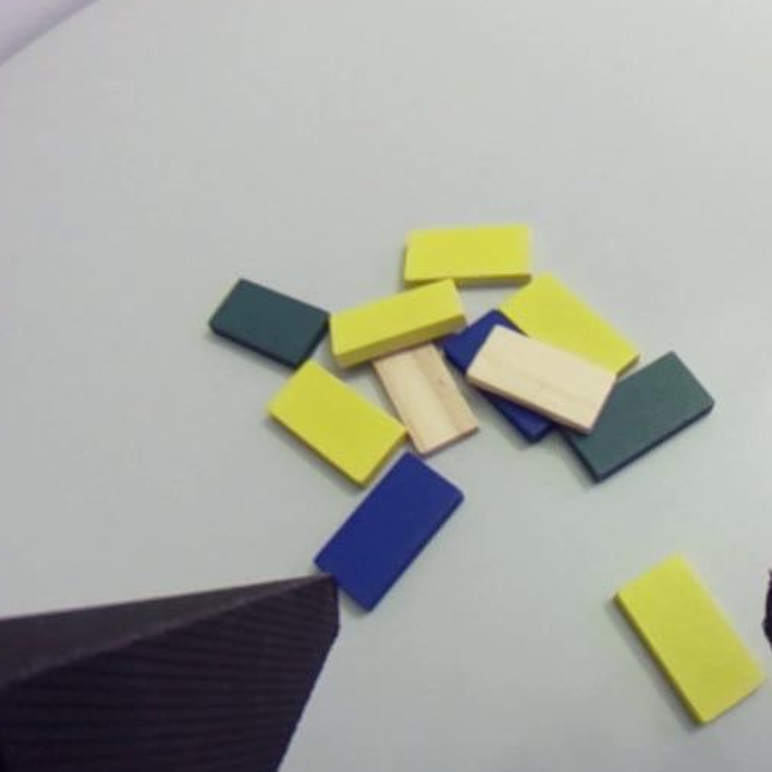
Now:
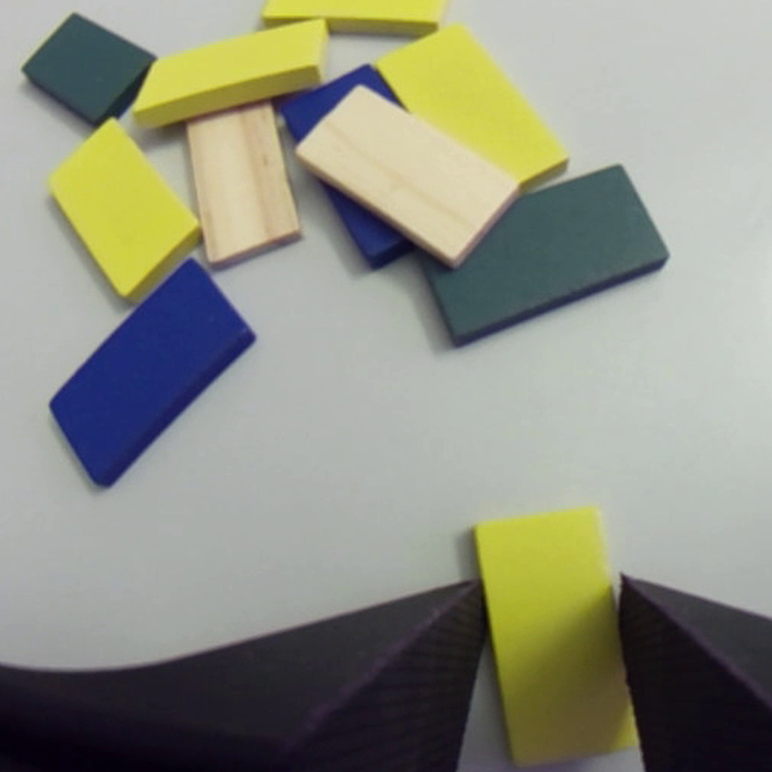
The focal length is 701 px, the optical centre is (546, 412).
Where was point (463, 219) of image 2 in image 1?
[588, 402]
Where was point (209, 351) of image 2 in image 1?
[435, 511]
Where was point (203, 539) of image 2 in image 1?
[450, 633]
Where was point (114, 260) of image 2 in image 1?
[346, 459]
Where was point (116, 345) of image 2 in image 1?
[360, 516]
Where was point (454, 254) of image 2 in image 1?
[588, 425]
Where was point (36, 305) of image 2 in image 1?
[276, 497]
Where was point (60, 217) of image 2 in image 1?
[285, 432]
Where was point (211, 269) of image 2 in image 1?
[422, 458]
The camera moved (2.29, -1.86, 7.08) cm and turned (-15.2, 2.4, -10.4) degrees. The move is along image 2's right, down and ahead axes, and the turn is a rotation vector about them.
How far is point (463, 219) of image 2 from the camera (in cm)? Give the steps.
In image 1: (588, 402)
Lens distortion: small
Without the rotation = (588, 402) rotated by (15.2, -2.4, 10.4) degrees = (578, 217)
Shift in x = 578 - 463 = 115 px
Pixels from centre = 578 - 546 = 32 px
Depth = (focal length * move right - pixels from centre * move ahead) / shift = (701 * 2.29 - 32 * 7.08) / 115 = (1605.29 - 226.56) / 115 = 1378.73 / 115 = 12.0 cm
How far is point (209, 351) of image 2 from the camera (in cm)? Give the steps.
In image 1: (435, 511)
Lens distortion: too large to triangulate
Estimated depth: about 11.6 cm
